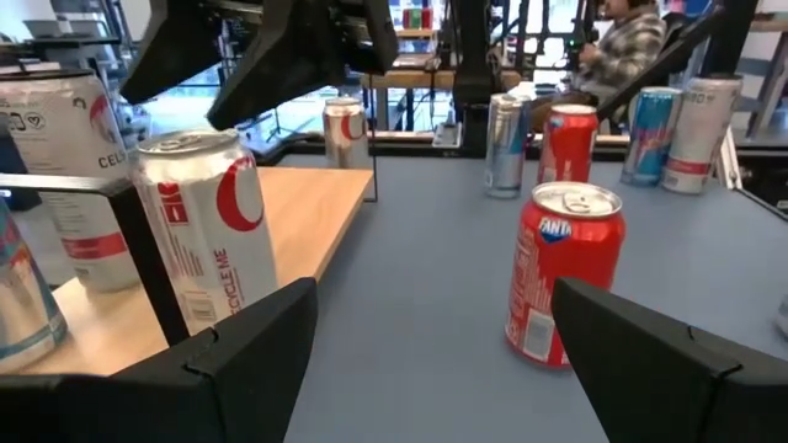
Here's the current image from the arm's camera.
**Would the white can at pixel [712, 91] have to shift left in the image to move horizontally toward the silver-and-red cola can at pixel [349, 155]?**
Yes.

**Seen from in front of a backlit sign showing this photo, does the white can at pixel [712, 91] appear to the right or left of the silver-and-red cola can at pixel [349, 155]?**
Right.

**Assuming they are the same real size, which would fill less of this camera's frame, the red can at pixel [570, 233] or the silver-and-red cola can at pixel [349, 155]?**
The silver-and-red cola can.

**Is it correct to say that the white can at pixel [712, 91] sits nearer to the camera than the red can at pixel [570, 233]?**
No.

